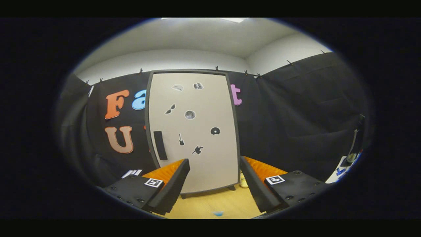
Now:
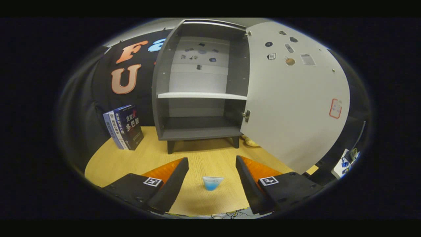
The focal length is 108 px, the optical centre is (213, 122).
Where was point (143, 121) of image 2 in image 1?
hidden
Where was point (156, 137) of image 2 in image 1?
hidden
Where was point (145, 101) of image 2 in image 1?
[144, 162]
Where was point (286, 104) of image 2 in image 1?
hidden
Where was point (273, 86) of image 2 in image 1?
hidden
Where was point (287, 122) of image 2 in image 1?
hidden
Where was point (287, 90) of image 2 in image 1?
hidden
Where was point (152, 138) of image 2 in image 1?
hidden
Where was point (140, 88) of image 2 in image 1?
[137, 150]
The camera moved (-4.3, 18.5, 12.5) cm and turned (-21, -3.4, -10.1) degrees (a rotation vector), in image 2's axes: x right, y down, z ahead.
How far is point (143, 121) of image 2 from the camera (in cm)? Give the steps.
In image 1: hidden, so can't triangulate
Estimated depth ≈ 76.5 cm
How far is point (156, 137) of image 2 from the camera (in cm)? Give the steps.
In image 1: hidden, so can't triangulate
Estimated depth ≈ 57.9 cm
